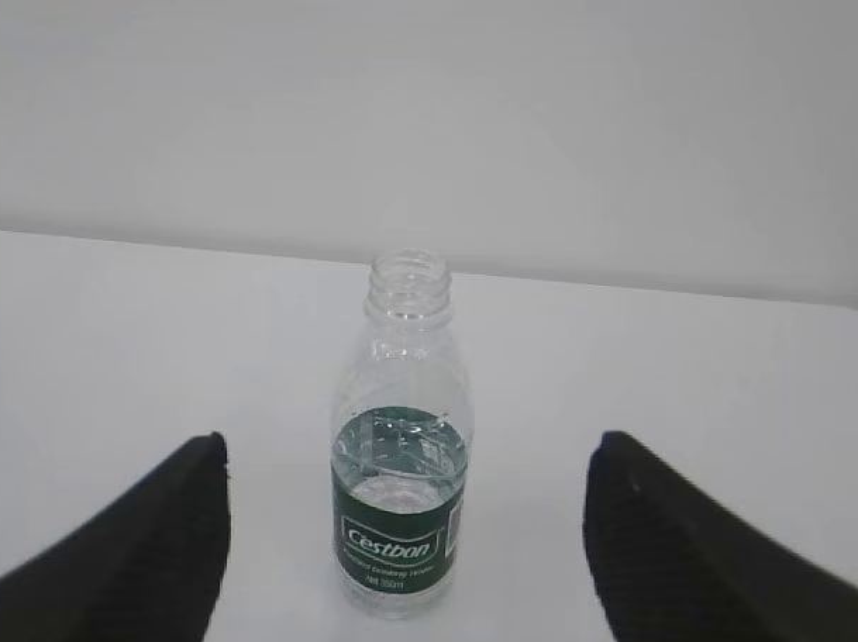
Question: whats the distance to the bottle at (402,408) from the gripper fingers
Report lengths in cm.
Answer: 13.7 centimetres

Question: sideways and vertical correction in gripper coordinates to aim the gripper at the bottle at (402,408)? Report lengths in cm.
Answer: 0.1 centimetres right, 6.6 centimetres down

